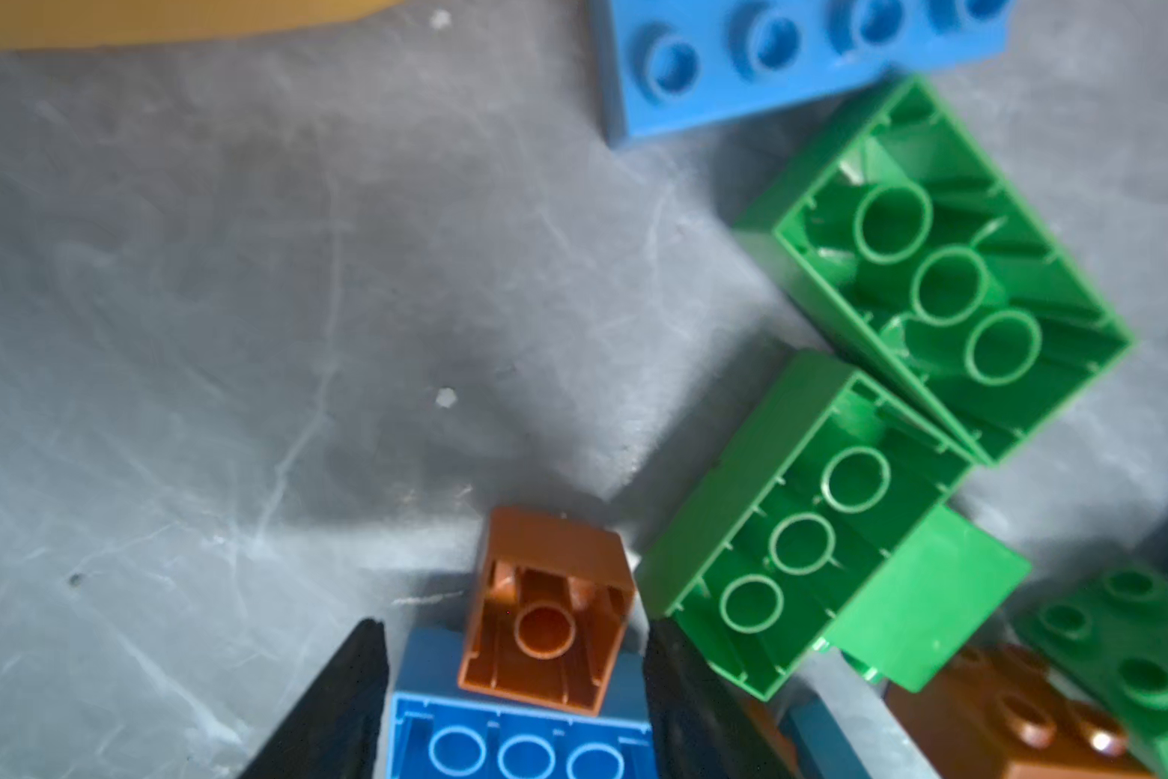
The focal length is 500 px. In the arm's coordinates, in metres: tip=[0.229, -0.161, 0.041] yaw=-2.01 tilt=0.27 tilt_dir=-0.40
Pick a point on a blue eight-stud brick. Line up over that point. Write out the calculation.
Blue eight-stud brick: at (801, 10)
Going straight down, the gripper lands at: (517, 604)
Error right in the picture ≈ 0.046 m
Error up in the picture ≈ 0.104 m
Picture right, in the arm's axes = (cos(yaw), sin(yaw)) = (cos(-2.01), sin(-2.01)) = (-0.425, -0.905)
Picture up, in the arm's axes = (-sin(yaw), cos(yaw)) = (0.905, -0.425)
Move = error right · picture right + error up · picture up = 0.046 · (-0.425, -0.905) + 0.104 · (0.905, -0.425) = (0.075, -0.086) m
New position = tip + move = (0.229, -0.161) + (0.075, -0.086) = (0.304, -0.247) m
Distance to move = √(0.075² + (-0.086)²) = 0.114 m
Lined up before moving (within 0.02 m)? 0.114 ≥ 0.02, so no
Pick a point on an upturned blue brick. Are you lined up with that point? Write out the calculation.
Upturned blue brick: at (522, 756)
Going straight down, the gripper lands at: (517, 604)
Error right in the picture ≈ 0.001 m
Error up in the picture ≈ -0.039 m
Picture right, in the arm's axes = (cos(yaw), sin(yaw)) = (cos(-2.01), sin(-2.01)) = (-0.425, -0.905)
Picture up, in the arm's axes = (-sin(yaw), cos(yaw)) = (0.905, -0.425)
Move = error right · picture right + error up · picture up = 0.001 · (-0.425, -0.905) + (-0.039) · (0.905, -0.425) = (-0.036, 0.016) m
New position = tip + move = (0.229, -0.161) + (-0.036, 0.016) = (0.193, -0.145) m
Distance to move = √((-0.036)² + 0.016²) = 0.039 m
Lined up (within 0.02 m)? 0.039 ≥ 0.02, so no
